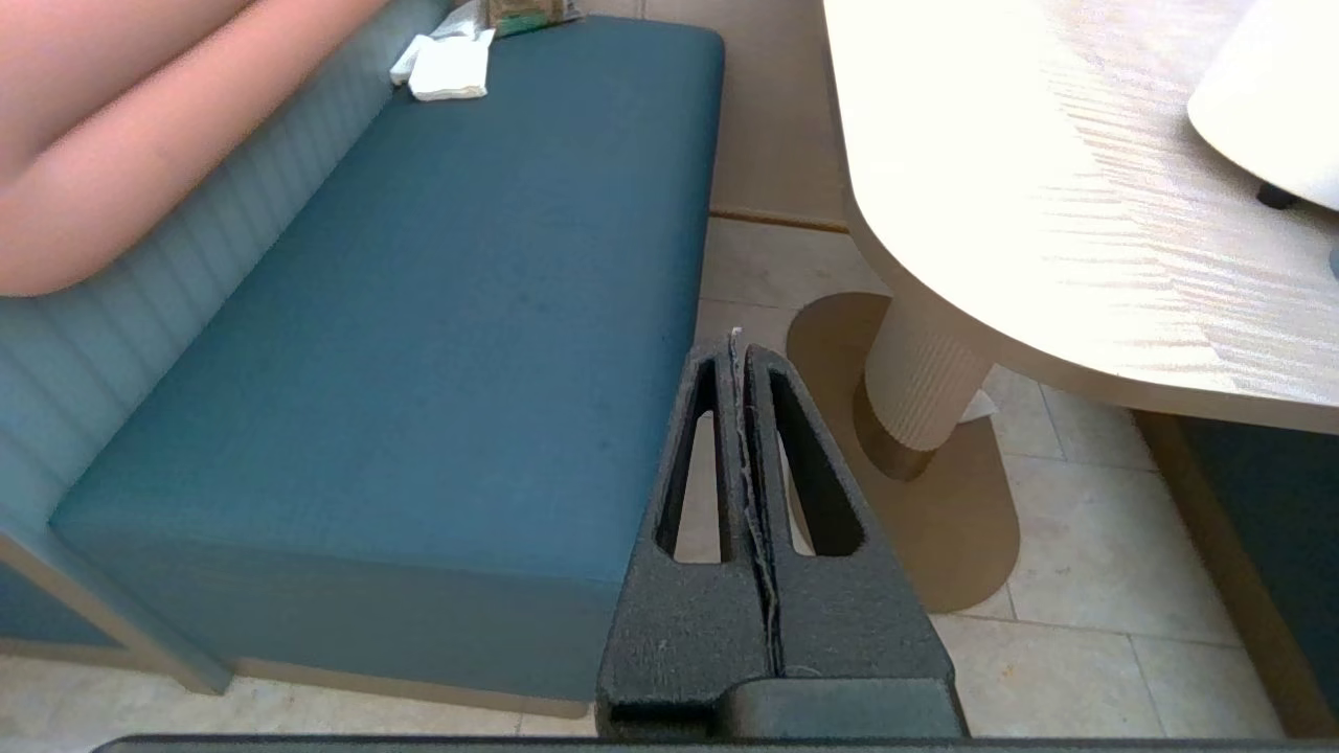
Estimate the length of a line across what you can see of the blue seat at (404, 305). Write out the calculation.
Real span ~ 83.0 cm
Endpoints: (307, 665), (460, 101)
Apparent span = sqrt((460 - 307)**2 + (665 - 101)**2) = 584 px
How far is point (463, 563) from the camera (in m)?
0.582
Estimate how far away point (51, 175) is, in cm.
51.0
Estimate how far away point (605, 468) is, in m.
0.643
